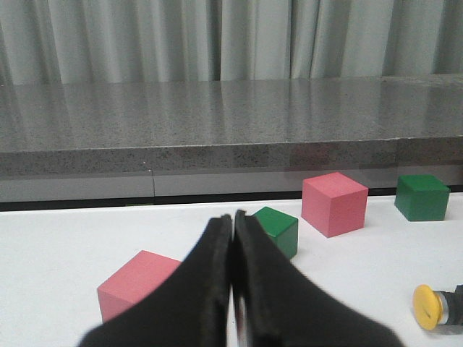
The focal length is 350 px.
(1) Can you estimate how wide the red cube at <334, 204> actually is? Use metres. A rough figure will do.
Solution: about 0.08 meters
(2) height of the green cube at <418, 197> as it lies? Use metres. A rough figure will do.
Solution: about 0.05 meters
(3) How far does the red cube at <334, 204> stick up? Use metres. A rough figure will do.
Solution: about 0.06 meters
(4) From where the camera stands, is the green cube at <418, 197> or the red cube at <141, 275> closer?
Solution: the red cube
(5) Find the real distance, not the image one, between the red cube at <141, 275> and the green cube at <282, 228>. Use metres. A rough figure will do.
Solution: about 0.16 meters
